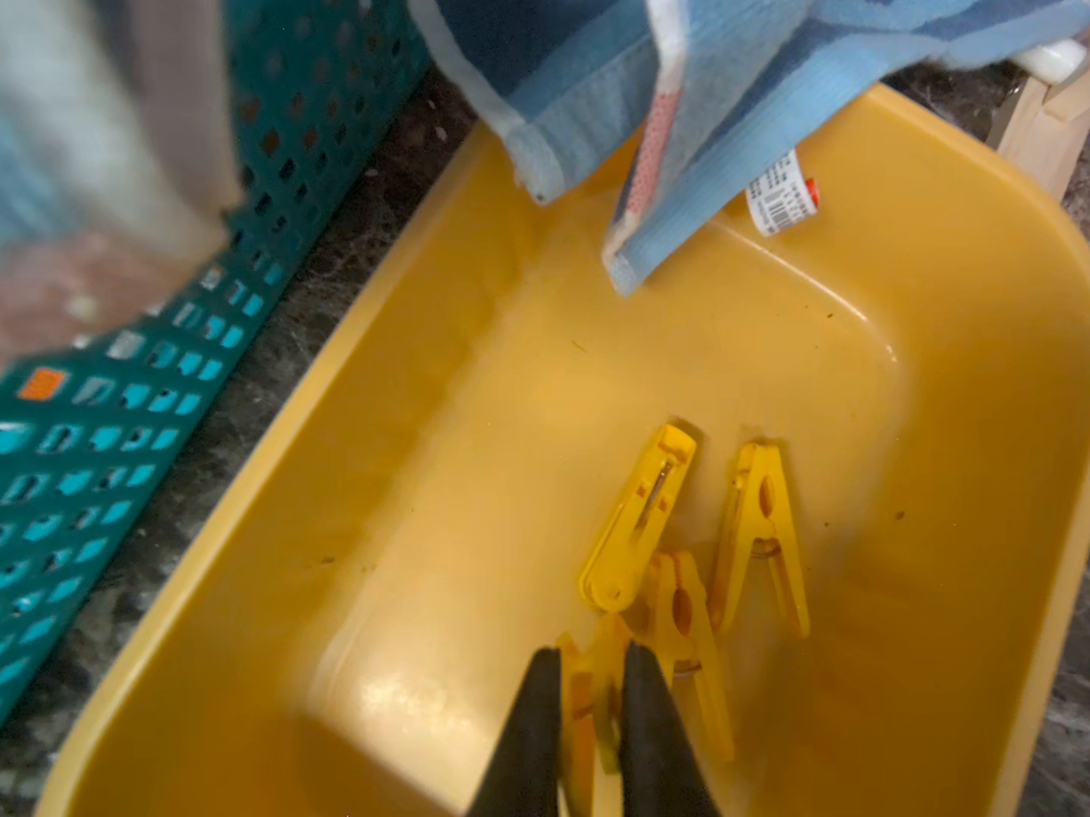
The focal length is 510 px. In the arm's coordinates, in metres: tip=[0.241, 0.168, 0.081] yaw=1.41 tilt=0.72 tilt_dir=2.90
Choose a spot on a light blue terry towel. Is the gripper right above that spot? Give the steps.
Light blue terry towel: pixel (712, 28)
Where the gripper would land: (590, 672)
Gap right in the image ≈ 0.017 m
Gap up in the image ≈ 0.100 m
Image right, in the arm's axes = (cos(yaw), sin(yaw)) = (cos(1.41), sin(1.41)) = (0.160, 0.987)
Image up, in the arm's axes = (-sin(yaw), cos(yaw)) = (-0.987, 0.160)
Move = gap right × image right + gap up × image up = 0.017 × (0.160, 0.987) + 0.100 × (-0.987, 0.160) = (-0.096, 0.033) m
Target = tip + move = (0.241, 0.168) + (-0.096, 0.033) = (0.145, 0.201) m
Distance to move = √((-0.096)² + 0.033²) = 0.102 m
Lined up (within 0.02 m)? 0.102 ≥ 0.02, so no
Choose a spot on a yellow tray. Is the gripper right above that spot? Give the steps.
Yellow tray: pixel (905, 337)
Where the gripper would land: (590, 672)
Gap right in the image ≈ 0.111 m
Gap up in the image ≈ 0.083 m
Image right, in the arm's axes = (cos(yaw), sin(yaw)) = (cos(1.41), sin(1.41)) = (0.160, 0.987)
Image up, in the arm's axes = (-sin(yaw), cos(yaw)) = (-0.987, 0.160)
Move = gap right × image right + gap up × image up = 0.111 × (0.160, 0.987) + 0.083 × (-0.987, 0.160) = (-0.064, 0.123) m
Target = tip + move = (0.241, 0.168) + (-0.064, 0.123) = (0.177, 0.291) m
Distance to move = √((-0.064)² + 0.123²) = 0.139 m
Lined up (within 0.02 m)? 0.139 ≥ 0.02, so no
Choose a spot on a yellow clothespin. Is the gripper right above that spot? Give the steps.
Yellow clothespin: pixel (617, 565)
Where the gripper would land: (590, 672)
Gap right in the image ≈ 0.012 m
Gap up in the image ≈ 0.014 m
Image right, in the arm's axes = (cos(yaw), sin(yaw)) = (cos(1.41), sin(1.41)) = (0.160, 0.987)
Image up, in the arm's axes = (-sin(yaw), cos(yaw)) = (-0.987, 0.160)
Move = gap right × image right + gap up × image up = 0.012 × (0.160, 0.987) + 0.014 × (-0.987, 0.160) = (-0.012, 0.014) m
Target = tip + move = (0.241, 0.168) + (-0.012, 0.014) = (0.229, 0.182) m
Distance to move = √((-0.012)² + 0.014²) = 0.018 m
Lined up (within 0.02 m)? 0.018 < 0.02, so yes
